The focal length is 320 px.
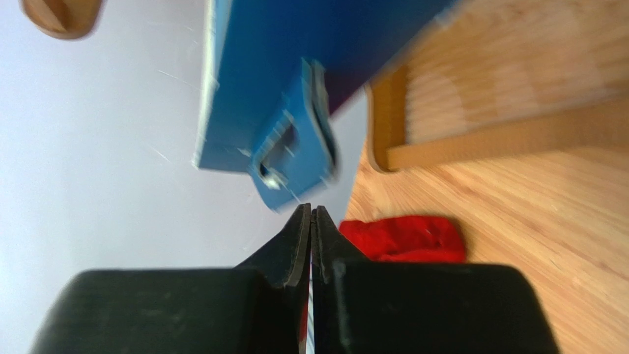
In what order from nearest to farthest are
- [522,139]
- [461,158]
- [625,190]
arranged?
[625,190] < [522,139] < [461,158]

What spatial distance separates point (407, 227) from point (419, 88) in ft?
0.42

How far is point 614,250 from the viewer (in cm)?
15.8

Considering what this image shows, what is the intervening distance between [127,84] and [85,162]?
0.10 m

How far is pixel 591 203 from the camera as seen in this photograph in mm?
168

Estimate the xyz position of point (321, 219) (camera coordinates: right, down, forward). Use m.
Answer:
(0.004, 0.017, 0.123)

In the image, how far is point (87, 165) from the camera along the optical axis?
36.5 cm

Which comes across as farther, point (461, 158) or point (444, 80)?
point (444, 80)

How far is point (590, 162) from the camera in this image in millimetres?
168

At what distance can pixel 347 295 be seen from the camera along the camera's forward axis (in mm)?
33

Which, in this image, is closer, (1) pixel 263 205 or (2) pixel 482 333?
(2) pixel 482 333

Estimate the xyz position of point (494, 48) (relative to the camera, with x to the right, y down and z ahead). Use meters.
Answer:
(0.130, -0.090, 0.222)

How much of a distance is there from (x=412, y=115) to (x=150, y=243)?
0.37 metres

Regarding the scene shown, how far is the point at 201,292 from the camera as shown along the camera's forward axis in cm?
3.3

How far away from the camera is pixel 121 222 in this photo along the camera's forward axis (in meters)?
0.41

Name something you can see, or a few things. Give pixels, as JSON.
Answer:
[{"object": "blue box", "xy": [280, 88]}]

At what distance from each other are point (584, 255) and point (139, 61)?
410 mm

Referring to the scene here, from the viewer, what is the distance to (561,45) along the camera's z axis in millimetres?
181
